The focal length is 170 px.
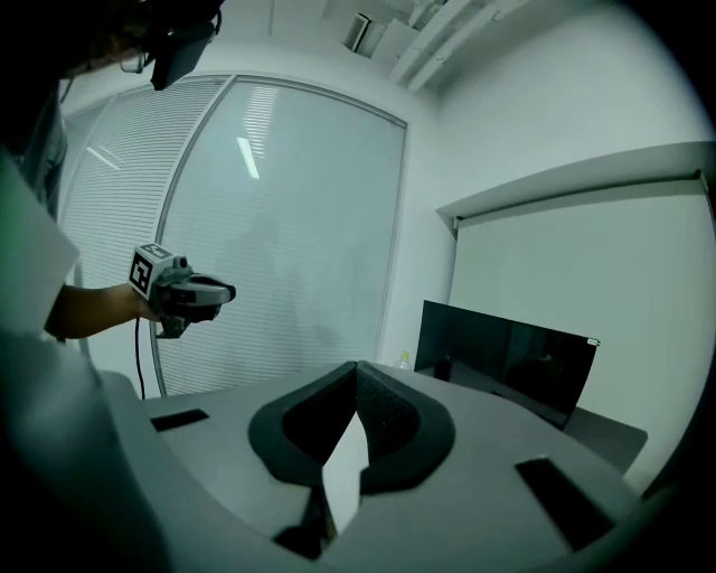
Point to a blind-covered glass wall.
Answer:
[292, 247]

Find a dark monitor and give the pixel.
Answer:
(503, 359)

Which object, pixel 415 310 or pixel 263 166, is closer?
pixel 263 166

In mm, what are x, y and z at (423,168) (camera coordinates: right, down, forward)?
(407, -727, 917)

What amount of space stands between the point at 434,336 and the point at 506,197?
745 mm

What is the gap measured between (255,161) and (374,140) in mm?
652

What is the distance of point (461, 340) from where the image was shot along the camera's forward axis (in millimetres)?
519

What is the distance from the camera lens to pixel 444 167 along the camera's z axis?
0.913m

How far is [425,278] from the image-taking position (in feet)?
3.106

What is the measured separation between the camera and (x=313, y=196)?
28.17 inches

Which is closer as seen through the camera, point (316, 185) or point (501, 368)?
point (501, 368)

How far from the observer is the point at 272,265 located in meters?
0.672

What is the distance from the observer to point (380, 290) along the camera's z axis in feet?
2.817

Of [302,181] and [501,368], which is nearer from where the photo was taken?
[501,368]

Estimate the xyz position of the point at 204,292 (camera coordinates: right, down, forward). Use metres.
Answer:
(-0.242, 0.015, 0.208)

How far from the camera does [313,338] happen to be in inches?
29.46

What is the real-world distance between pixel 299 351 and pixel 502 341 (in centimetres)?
78.2

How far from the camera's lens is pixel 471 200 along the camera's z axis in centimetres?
74.9

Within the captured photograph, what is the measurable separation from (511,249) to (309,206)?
96.4cm
